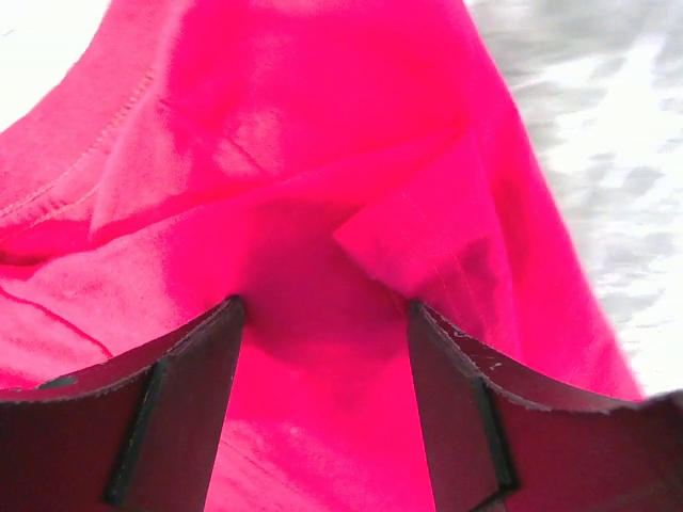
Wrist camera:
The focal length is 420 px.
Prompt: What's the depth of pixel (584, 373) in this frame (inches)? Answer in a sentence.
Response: Seen from the camera, pixel (584, 373) lies at a depth of 6.5 in.

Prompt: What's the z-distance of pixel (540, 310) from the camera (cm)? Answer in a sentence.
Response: The camera is separated from pixel (540, 310) by 15.4 cm.

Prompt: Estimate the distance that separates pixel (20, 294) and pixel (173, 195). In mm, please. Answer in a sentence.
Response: The distance from pixel (20, 294) to pixel (173, 195) is 67 mm.

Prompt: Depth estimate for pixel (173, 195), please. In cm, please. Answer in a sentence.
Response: In this image, the depth of pixel (173, 195) is roughly 13.1 cm.

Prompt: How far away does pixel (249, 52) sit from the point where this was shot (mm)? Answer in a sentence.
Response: The camera is separated from pixel (249, 52) by 120 mm.

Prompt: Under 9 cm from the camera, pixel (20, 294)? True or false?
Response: False.

